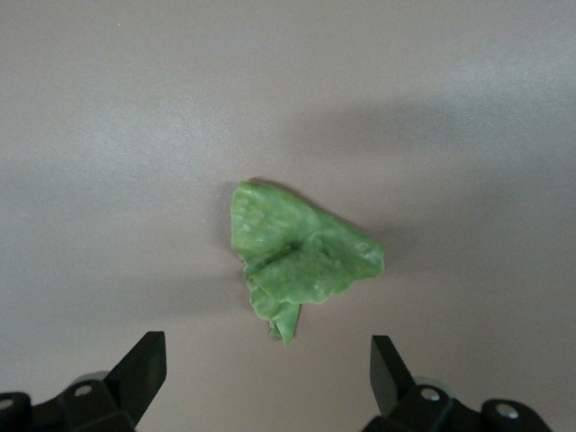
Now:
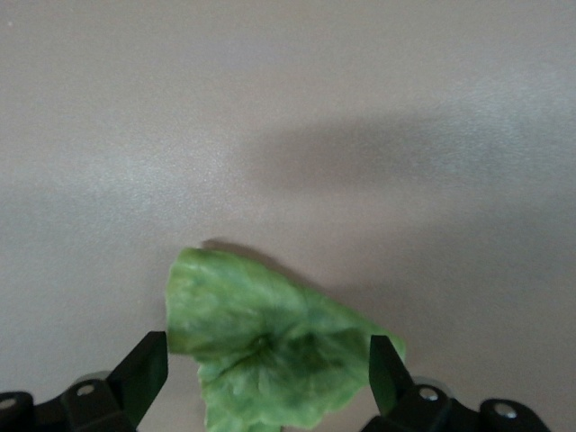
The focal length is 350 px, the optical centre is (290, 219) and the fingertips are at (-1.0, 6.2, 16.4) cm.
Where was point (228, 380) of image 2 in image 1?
[267, 270]
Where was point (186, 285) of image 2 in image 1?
[244, 203]
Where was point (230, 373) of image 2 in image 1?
[269, 265]
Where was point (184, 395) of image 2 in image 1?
[237, 280]
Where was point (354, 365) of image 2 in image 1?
[350, 263]
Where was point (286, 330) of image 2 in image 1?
[307, 235]
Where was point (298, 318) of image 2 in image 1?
[314, 228]
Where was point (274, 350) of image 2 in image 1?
[298, 249]
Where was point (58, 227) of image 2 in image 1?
[149, 168]
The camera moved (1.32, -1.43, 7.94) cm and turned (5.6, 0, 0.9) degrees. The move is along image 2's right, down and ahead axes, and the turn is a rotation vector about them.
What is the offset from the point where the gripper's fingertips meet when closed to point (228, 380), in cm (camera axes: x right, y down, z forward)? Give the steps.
Match in image 1: (267, 270)
Lens distortion: small
Without the rotation = (267, 270) rotated by (-5.6, 0, -0.9) degrees = (268, 306)
Shift in y = 306 - 380 = -74 px
Pixels from centre = 306 - 219 = 87 px
Depth = (focal length * move down - pixels from centre * move ahead) / shift = (350 * (-1.43) - 87 * 7.94) / (-74) = (-500.5 - 690.78) / (-74) = -1191.28 / (-74) = 16.1 cm
Right of the camera = (x - centre x) * depth / focal length = (228 - 290) * 16.1 / 350 = -2.9 cm
Down from the camera = (y - centre y) * depth / focal length = (380 - 219) * 16.1 / 350 = 7.4 cm
Offset = (right, down, depth) - fingertips = (-2.9, 7.4, 16.1) - (-1.0, 6.2, 16.4) = (-1.9, 1.2, -0.3) cm
Between the fingers? maybe
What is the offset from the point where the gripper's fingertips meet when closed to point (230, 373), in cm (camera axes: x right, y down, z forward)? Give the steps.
Match in image 1: (269, 265)
Lens distortion: small
Without the rotation = (269, 265) rotated by (-5.6, 0, -0.9) degrees = (270, 301)
Shift in y = 301 - 373 = -72 px
Pixels from centre = 301 - 219 = 82 px
Depth = (focal length * move down - pixels from centre * move ahead) / shift = (350 * (-1.43) - 82 * 7.94) / (-72) = (-500.5 - 651.08) / (-72) = -1151.58 / (-72) = 16.0 cm
Right of the camera = (x - centre x) * depth / focal length = (230 - 290) * 16.0 / 350 = -2.7 cm
Down from the camera = (y - centre y) * depth / focal length = (373 - 219) * 16.0 / 350 = 7.0 cm
Offset = (right, down, depth) - fingertips = (-2.7, 7.0, 16.0) - (-1.0, 6.2, 16.4) = (-1.7, 0.8, -0.4) cm
Between the fingers? yes
